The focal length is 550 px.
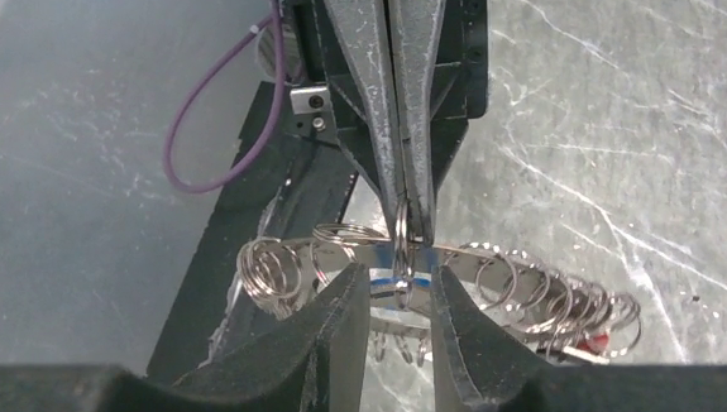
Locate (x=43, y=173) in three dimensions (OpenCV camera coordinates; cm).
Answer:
(-32.2, -3.3, 58.7)

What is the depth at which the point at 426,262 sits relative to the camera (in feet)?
0.519

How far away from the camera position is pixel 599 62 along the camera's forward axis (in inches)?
19.53

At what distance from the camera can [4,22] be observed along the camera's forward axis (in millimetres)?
668

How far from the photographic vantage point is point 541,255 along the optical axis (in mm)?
455

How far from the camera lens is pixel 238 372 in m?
0.078

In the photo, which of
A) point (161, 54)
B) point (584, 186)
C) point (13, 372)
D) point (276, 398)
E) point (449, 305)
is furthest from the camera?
point (161, 54)

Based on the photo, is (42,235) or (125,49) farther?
(125,49)

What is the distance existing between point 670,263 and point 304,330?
0.424m

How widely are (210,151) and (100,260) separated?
0.474 feet

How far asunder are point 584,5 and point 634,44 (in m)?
0.063

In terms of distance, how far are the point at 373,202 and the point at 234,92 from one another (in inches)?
7.48

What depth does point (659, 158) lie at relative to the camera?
0.456 meters

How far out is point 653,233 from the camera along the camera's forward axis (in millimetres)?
439

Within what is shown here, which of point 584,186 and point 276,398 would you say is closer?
point 276,398

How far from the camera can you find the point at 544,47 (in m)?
0.513

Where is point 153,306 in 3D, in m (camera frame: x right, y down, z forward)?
(-0.187, 0.090, 0.513)

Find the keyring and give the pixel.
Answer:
[530, 286]
